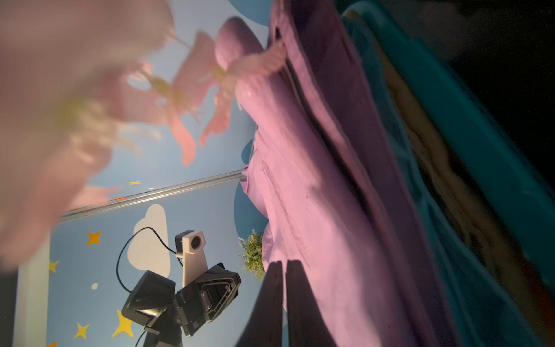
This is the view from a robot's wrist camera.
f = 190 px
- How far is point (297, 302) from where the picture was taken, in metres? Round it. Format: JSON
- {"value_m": 0.07}
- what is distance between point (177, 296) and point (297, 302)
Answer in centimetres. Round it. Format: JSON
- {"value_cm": 33}
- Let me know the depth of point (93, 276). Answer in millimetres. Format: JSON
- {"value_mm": 734}
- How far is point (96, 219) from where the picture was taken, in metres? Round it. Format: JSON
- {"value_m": 0.82}
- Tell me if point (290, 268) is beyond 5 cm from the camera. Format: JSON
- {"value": true}
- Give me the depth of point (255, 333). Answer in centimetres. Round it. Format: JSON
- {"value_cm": 6}
